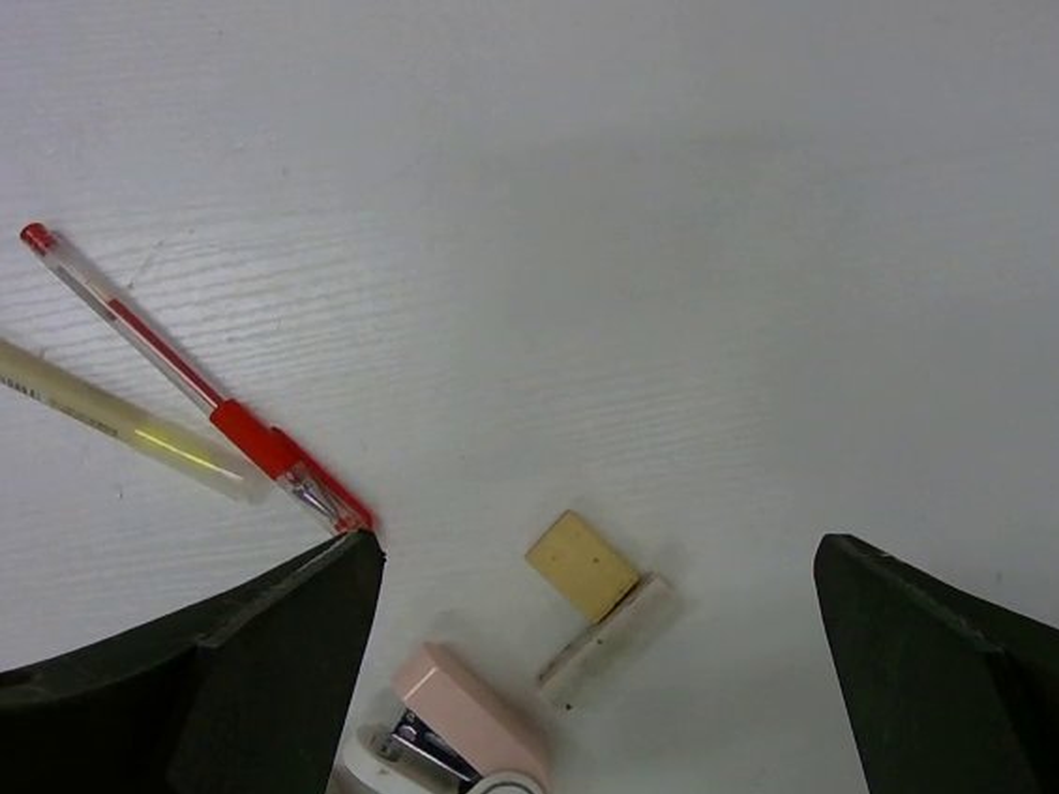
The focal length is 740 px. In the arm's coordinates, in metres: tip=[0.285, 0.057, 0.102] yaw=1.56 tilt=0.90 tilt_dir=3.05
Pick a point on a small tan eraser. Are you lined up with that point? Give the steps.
Small tan eraser: at (585, 562)
Going straight down, the gripper lands at: (568, 520)
Error right in the image ≈ 0.005 m
Error up in the image ≈ -0.014 m
Image right, in the arm's axes = (cos(yaw), sin(yaw)) = (cos(1.56), sin(1.56)) = (0.011, 1.000)
Image up, in the arm's axes = (-sin(yaw), cos(yaw)) = (-1.000, 0.011)
Move = error right * image right + error up * image up = 0.005 * (0.011, 1.000) + (-0.014) * (-1.000, 0.011) = (0.014, 0.005) m
Goal = tip + move = (0.285, 0.057) + (0.014, 0.005) = (0.299, 0.062) m
Length of the move = sqrt(0.014^2 + 0.005^2) = 0.015 m
Lined up (within 0.02 m)? 0.015 < 0.02, so yes
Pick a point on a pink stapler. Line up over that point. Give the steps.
Pink stapler: at (460, 729)
Going straight down, the gripper lands at: (568, 520)
Error right in the image ≈ -0.033 m
Error up in the image ≈ -0.061 m
Image right, in the arm's axes = (cos(yaw), sin(yaw)) = (cos(1.56), sin(1.56)) = (0.011, 1.000)
Image up, in the arm's axes = (-sin(yaw), cos(yaw)) = (-1.000, 0.011)
Move = error right * image right + error up * image up = -0.033 * (0.011, 1.000) + (-0.061) * (-1.000, 0.011) = (0.061, -0.034) m
Goal = tip + move = (0.285, 0.057) + (0.061, -0.034) = (0.346, 0.023) m
Length of the move = sqrt(0.061^2 + (-0.034)^2) = 0.070 m
Lined up already (within 0.02 m)? 0.070 >= 0.02, so no
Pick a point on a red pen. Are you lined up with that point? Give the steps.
Red pen: at (188, 386)
Going straight down, the gripper lands at: (568, 520)
Error right in the image ≈ -0.122 m
Error up in the image ≈ 0.044 m
Image right, in the arm's axes = (cos(yaw), sin(yaw)) = (cos(1.56), sin(1.56)) = (0.011, 1.000)
Image up, in the arm's axes = (-sin(yaw), cos(yaw)) = (-1.000, 0.011)
Move = error right * image right + error up * image up = -0.122 * (0.011, 1.000) + 0.044 * (-1.000, 0.011) = (-0.045, -0.122) m
Goal = tip + move = (0.285, 0.057) + (-0.045, -0.122) = (0.240, -0.065) m
Length of the move = sqrt((-0.045)^2 + (-0.122)^2) = 0.130 m
Lined up (within 0.02 m)? 0.130 >= 0.02, so no
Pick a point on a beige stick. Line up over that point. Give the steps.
Beige stick: at (122, 422)
Going straight down, the gripper lands at: (568, 520)
Error right in the image ≈ -0.140 m
Error up in the image ≈ 0.032 m
Image right, in the arm's axes = (cos(yaw), sin(yaw)) = (cos(1.56), sin(1.56)) = (0.011, 1.000)
Image up, in the arm's axes = (-sin(yaw), cos(yaw)) = (-1.000, 0.011)
Move = error right * image right + error up * image up = -0.140 * (0.011, 1.000) + 0.032 * (-1.000, 0.011) = (-0.034, -0.140) m
Goal = tip + move = (0.285, 0.057) + (-0.034, -0.140) = (0.251, -0.083) m
Length of the move = sqrt((-0.034)^2 + (-0.140)^2) = 0.144 m
Lined up already (within 0.02 m)? 0.144 >= 0.02, so no
